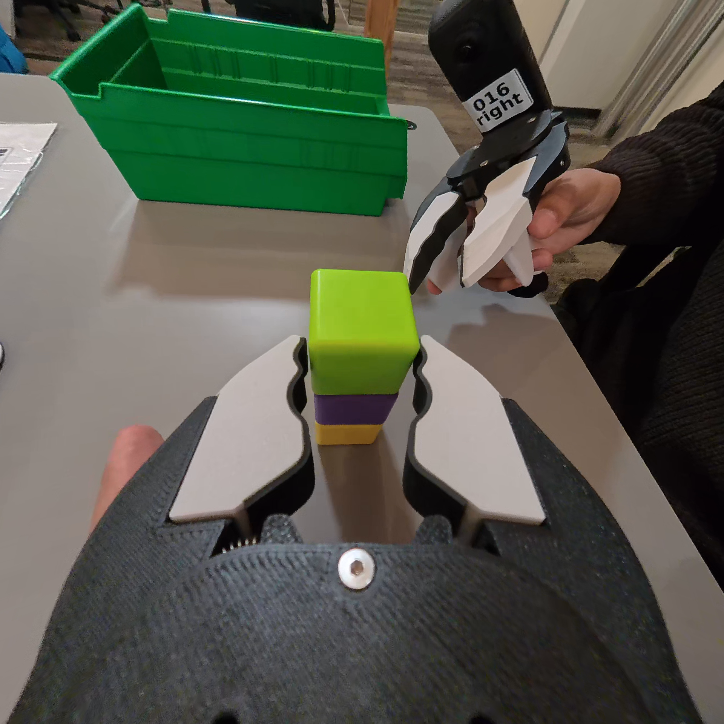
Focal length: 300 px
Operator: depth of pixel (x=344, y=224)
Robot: Approximately 34.5 cm.
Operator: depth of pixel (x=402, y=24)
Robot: Its depth is about 331.6 cm.
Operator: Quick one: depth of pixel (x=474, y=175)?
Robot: The camera is 21.7 cm from pixel (x=474, y=175).
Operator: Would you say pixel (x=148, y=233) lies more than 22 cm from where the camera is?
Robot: Yes
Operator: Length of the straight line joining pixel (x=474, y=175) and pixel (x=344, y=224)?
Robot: Estimated: 16.4 cm.
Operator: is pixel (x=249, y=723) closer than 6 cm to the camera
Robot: Yes
